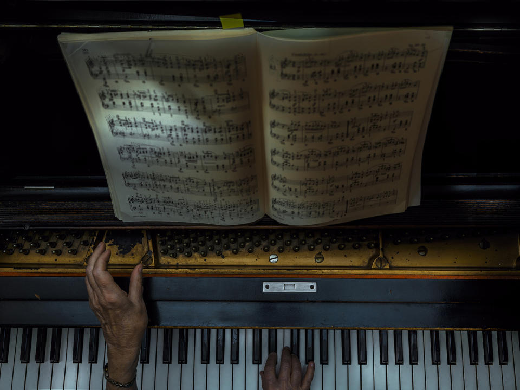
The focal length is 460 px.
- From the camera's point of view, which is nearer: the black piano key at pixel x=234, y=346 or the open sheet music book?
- the open sheet music book
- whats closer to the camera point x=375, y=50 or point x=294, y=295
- point x=375, y=50
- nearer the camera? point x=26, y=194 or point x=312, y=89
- point x=312, y=89
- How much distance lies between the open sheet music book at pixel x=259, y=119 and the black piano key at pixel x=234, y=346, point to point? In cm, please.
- ~44.9 cm
